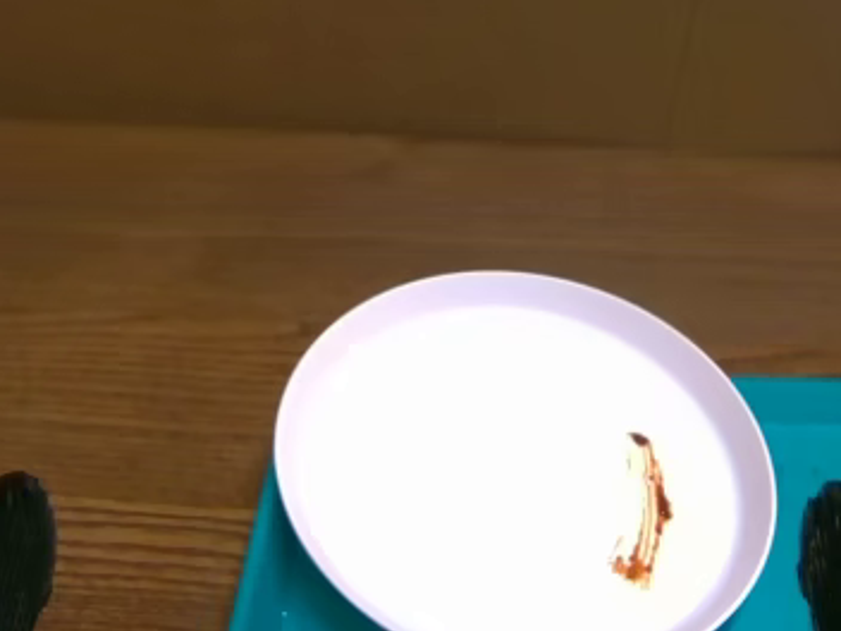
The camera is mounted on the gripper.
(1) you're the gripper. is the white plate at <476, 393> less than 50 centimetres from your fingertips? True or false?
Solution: True
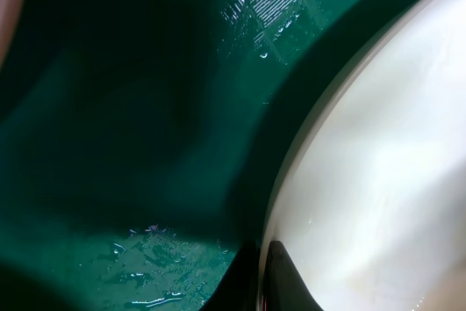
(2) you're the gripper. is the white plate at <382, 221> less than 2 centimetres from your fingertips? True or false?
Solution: False
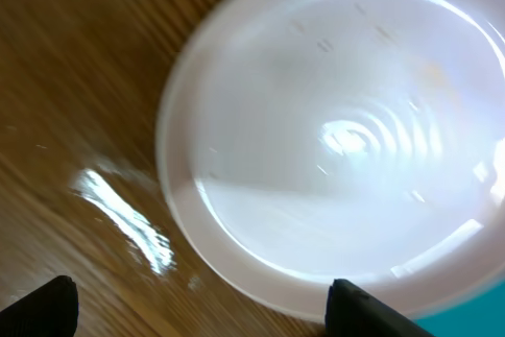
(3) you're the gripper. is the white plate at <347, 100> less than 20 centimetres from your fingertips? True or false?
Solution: True
